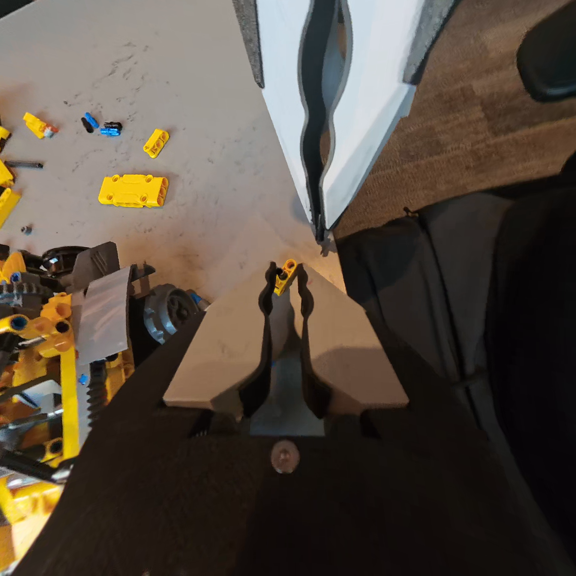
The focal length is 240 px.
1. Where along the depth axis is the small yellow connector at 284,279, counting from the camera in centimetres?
14.5
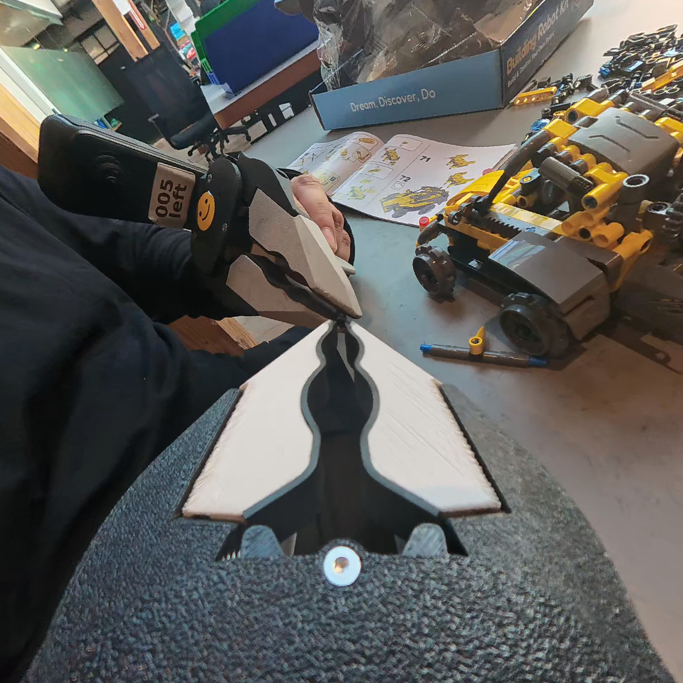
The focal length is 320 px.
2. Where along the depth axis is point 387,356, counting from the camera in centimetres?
11.1
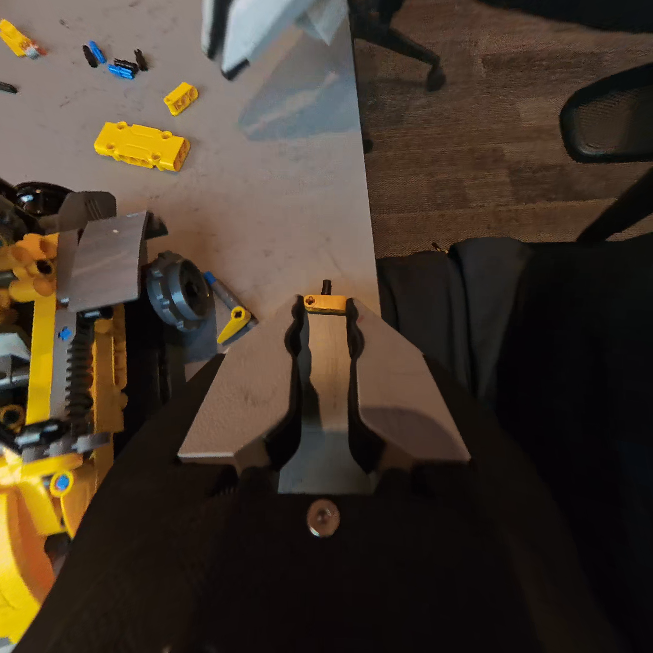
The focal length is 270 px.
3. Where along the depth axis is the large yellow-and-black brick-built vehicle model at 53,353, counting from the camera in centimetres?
9.6
